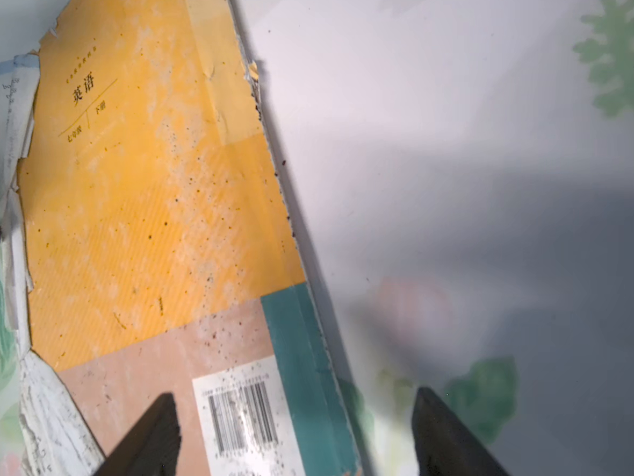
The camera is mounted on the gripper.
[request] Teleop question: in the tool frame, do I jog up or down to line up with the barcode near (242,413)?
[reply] Down.
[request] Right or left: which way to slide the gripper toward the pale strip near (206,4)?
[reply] Left.
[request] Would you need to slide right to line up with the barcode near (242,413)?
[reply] Nope.
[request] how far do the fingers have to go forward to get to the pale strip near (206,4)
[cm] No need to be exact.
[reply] 13 cm.
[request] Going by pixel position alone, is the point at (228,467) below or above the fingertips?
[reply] Below.
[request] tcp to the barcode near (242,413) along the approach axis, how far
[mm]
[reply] 30 mm.
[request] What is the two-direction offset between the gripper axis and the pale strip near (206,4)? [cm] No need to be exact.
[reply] Left by 4 cm and up by 9 cm.
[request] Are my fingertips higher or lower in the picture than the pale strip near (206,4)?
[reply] Lower.
